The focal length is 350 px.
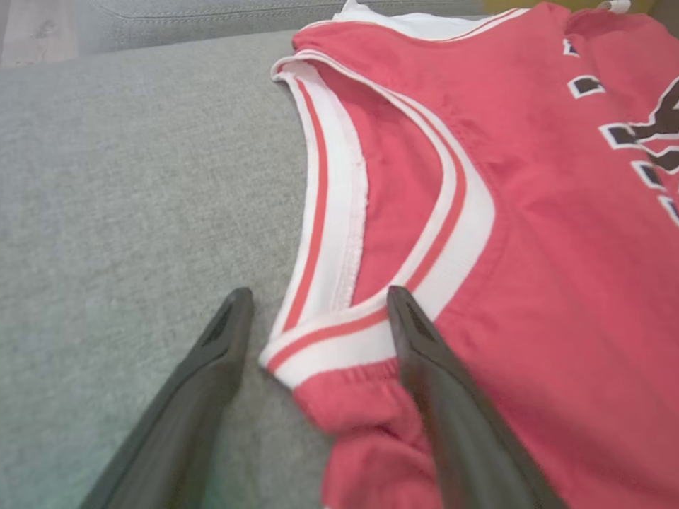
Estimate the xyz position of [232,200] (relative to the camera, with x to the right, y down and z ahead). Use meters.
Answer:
(-0.037, -0.018, 0.117)

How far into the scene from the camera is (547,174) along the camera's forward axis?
14.6cm

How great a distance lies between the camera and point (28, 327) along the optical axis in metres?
0.083

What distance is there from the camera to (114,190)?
11.4 cm

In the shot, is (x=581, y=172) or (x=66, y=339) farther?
(x=581, y=172)

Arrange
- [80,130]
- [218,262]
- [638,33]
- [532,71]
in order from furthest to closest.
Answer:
[638,33] → [532,71] → [80,130] → [218,262]

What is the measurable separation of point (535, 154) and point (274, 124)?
0.113m

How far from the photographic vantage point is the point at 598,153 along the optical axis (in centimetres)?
14.5

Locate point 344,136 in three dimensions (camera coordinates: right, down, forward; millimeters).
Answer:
(2, -50, 149)

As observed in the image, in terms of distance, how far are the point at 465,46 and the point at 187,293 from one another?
8.10 inches

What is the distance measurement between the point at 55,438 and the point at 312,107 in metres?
0.149

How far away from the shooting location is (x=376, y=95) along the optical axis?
0.169m

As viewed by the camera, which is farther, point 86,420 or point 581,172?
point 581,172

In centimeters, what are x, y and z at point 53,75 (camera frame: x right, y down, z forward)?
(-14.8, -9.3, 16.9)

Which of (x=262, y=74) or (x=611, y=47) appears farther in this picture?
(x=611, y=47)

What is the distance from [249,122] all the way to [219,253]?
3.00 inches

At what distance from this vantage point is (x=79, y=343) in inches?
3.19

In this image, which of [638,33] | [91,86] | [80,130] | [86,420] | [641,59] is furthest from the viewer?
[638,33]

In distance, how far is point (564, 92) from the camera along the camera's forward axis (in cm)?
17.2

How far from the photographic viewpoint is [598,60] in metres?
0.231

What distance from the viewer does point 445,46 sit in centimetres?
20.4

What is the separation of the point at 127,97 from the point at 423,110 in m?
0.137

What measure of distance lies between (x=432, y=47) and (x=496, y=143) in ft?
0.265
